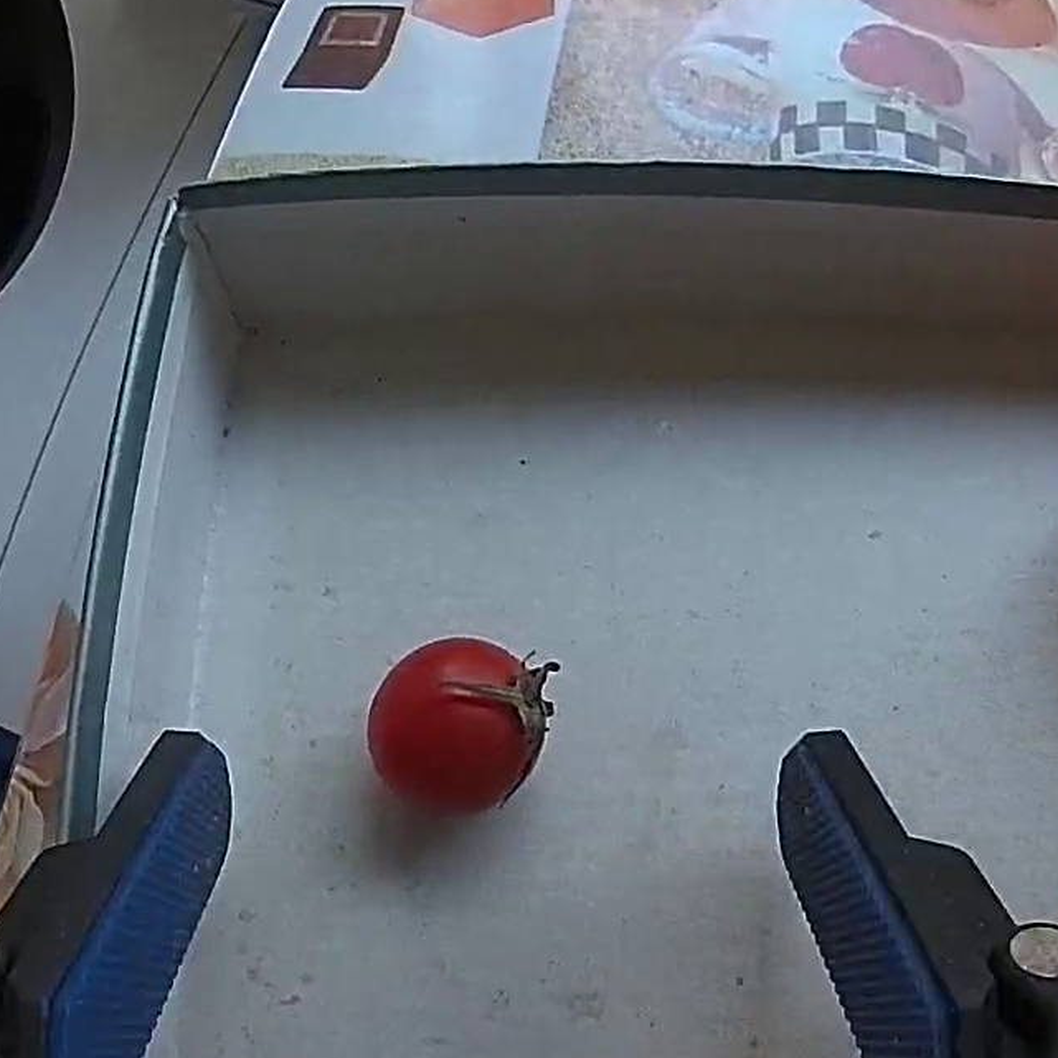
the white tray z-depth ... 15 centimetres
grip width for the red tomato located at (459, 713) ... 2 centimetres
the red tomato located at (459, 713) camera range ... 12 centimetres
